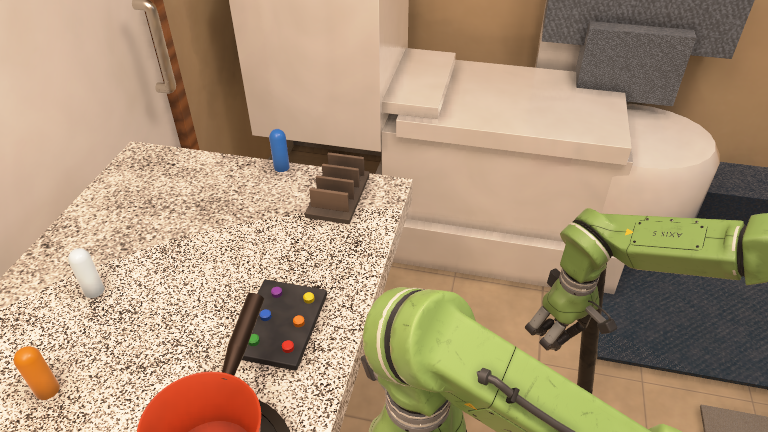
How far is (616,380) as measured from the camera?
1832 millimetres

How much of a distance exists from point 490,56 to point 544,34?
14.62 inches

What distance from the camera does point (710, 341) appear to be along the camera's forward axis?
6.281 ft

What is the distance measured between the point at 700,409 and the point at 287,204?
1371 mm

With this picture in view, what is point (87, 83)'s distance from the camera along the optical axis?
1.310 meters

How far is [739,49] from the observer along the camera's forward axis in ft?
6.815

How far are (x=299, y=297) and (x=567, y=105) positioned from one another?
1281mm

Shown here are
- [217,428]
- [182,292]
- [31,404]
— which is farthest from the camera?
[182,292]

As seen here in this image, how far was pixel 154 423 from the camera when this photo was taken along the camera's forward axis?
69.1 cm

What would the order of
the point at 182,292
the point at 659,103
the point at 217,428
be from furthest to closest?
the point at 659,103 > the point at 182,292 > the point at 217,428

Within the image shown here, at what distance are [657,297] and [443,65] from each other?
3.409 feet

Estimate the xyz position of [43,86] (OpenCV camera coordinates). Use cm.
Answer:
(-65.2, -24.8, 118.9)

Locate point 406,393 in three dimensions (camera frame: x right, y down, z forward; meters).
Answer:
(0.019, 0.151, 0.527)

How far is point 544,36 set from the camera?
194.5 cm

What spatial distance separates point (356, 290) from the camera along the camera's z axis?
94.3 cm

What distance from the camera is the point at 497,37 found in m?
2.242

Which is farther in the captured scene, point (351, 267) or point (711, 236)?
point (351, 267)

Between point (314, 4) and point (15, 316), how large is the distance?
3.630ft

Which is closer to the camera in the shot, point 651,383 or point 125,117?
point 125,117

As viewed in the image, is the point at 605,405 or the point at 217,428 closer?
the point at 605,405

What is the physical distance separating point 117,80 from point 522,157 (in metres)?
1.116

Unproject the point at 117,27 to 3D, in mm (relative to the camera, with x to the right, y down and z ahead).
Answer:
(-593, -419, 1380)

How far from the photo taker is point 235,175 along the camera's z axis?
116.3 centimetres
